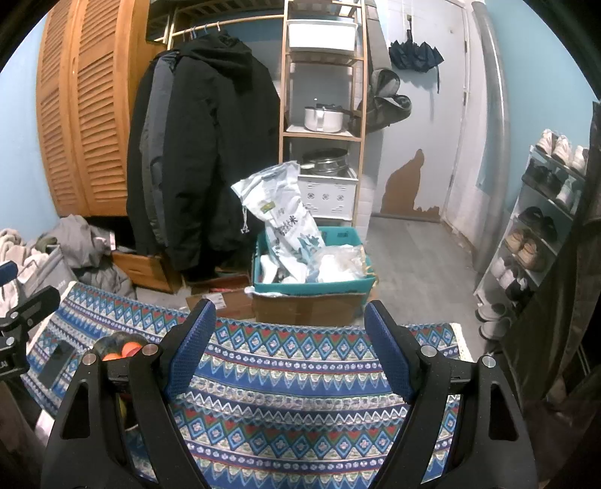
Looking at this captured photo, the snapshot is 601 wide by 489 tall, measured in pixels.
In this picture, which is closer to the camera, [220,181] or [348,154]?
[220,181]

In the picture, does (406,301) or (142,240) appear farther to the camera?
(406,301)

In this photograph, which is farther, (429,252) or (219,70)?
(429,252)

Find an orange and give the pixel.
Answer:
[131,348]

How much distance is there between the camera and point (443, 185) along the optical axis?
1.526m

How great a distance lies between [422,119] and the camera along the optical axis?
127.4cm

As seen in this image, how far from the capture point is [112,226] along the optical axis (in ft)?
3.068

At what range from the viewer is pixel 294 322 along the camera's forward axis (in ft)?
2.376

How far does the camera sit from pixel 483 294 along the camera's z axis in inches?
37.43

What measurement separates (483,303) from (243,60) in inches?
62.39

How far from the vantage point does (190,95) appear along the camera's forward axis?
1.671ft

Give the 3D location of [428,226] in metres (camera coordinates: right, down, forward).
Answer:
(1.117, -0.136, 1.640)

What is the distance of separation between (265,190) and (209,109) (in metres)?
0.297

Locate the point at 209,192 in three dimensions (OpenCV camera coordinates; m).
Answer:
(-0.245, -0.153, 0.661)

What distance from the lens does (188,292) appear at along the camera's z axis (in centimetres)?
102.1

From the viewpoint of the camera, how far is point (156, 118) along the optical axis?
0.525 meters

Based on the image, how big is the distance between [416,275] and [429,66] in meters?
1.326

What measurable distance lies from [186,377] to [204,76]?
2.366 feet
